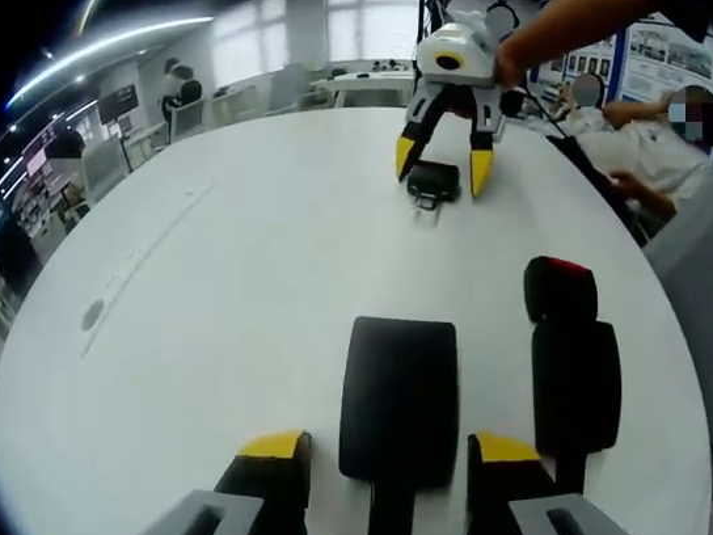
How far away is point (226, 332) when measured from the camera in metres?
0.174

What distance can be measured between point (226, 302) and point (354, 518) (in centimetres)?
16.8

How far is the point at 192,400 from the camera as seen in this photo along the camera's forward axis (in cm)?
13.7

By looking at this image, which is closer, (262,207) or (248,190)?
(262,207)

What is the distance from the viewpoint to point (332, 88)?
1.859 m

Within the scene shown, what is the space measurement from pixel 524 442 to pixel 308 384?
0.403 ft

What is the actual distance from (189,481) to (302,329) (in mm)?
120

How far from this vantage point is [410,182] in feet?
0.871

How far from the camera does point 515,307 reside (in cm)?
16.9

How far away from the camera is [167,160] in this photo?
2.023 ft

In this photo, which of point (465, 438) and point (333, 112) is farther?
point (333, 112)

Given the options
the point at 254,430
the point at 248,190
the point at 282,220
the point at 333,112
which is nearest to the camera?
the point at 254,430

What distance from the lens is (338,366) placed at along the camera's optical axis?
0.492ft

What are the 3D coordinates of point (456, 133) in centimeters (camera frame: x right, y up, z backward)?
(18.5, 26.8, -47.4)

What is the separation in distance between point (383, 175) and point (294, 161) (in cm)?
14.8

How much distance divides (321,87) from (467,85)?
2103 millimetres

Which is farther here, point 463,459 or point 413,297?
point 413,297

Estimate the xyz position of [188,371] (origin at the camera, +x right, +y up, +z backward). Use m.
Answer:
(-0.115, -0.064, -0.152)

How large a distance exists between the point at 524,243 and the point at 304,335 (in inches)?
7.92

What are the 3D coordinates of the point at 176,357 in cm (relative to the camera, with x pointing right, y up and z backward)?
(-13.0, -5.8, -16.1)

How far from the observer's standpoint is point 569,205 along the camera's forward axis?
0.904 feet

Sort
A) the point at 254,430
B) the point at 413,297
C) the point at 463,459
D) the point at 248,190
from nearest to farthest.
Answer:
1. the point at 463,459
2. the point at 254,430
3. the point at 413,297
4. the point at 248,190

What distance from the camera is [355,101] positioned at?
2292 mm
